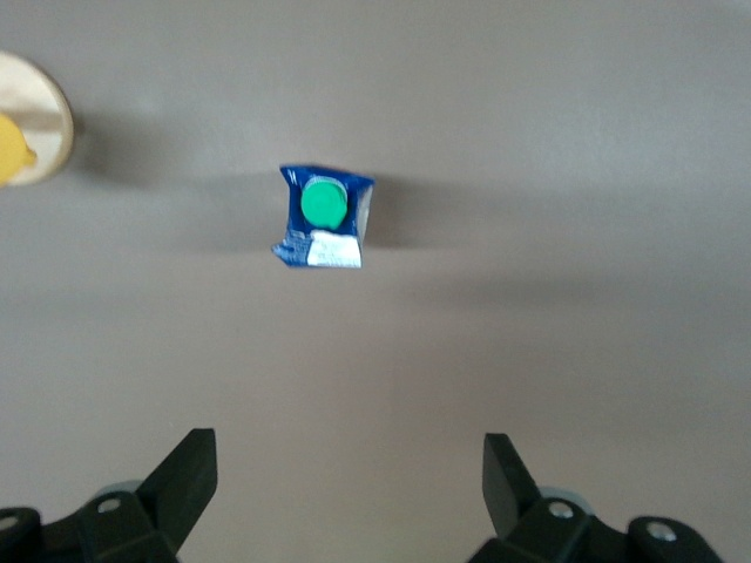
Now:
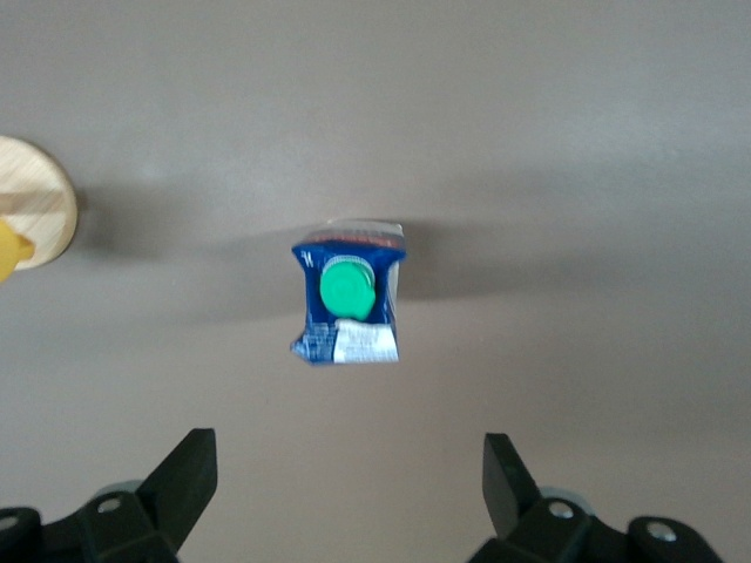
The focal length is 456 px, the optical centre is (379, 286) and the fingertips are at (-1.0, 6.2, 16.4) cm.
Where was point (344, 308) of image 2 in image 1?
[320, 219]
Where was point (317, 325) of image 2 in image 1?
[295, 233]
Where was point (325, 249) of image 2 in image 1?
[308, 171]
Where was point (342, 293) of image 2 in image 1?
[319, 207]
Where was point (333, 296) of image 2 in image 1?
[312, 208]
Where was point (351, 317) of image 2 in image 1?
[325, 227]
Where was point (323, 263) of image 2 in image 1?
[305, 182]
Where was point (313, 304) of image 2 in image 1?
[294, 214]
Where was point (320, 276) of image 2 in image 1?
[302, 192]
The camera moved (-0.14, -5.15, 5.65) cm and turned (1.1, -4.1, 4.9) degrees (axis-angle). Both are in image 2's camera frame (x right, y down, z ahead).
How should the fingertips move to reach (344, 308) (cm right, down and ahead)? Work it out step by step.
Same point in image 1: (320, 219)
Lens distortion: small
With the camera's turn undone = (320, 219) rotated by (-1.1, 4.1, -4.9) degrees = (348, 232)
Parallax in y = 232 - 308 = -76 px
Pixels from centre = 232 - 286 = -54 px
Depth = (focal length * move down - pixels from centre * move ahead) / parallax = (456 * (-5.15) - (-54) * 5.65) / (-76) = (-2348.4 - (-305.1)) / (-76) = -2043.3 / (-76) = 26.9 cm
Right of the camera = (x - centre x) * depth / focal length = (344 - 379) * 26.9 / 456 = -2.1 cm
Down from the camera = (y - centre y) * depth / focal length = (308 - 286) * 26.9 / 456 = 1.3 cm
Offset = (right, down, depth) - fingertips = (-2.1, 1.3, 26.9) - (-1.0, 6.2, 16.4) = (-1.1, -4.9, 10.5) cm
Between the fingers? no
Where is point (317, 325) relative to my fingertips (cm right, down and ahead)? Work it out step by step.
Same point in image 1: (295, 233)
Lens distortion: small
With the camera's turn undone = (295, 233) rotated by (-1.1, 4.1, -4.9) degrees = (325, 248)
Parallax in y = 248 - 325 = -77 px
Pixels from centre = 248 - 286 = -38 px
Depth = (focal length * move down - pixels from centre * move ahead) / parallax = (456 * (-5.15) - (-38) * 5.65) / (-77) = (-2348.4 - (-214.7)) / (-77) = -2133.7 / (-77) = 27.7 cm
Right of the camera = (x - centre x) * depth / focal length = (317 - 379) * 27.7 / 456 = -3.8 cm
Down from the camera = (y - centre y) * depth / focal length = (325 - 286) * 27.7 / 456 = 2.4 cm
Offset = (right, down, depth) - fingertips = (-3.8, 2.4, 27.7) - (-1.0, 6.2, 16.4) = (-2.8, -3.8, 11.3) cm
Between the fingers? no
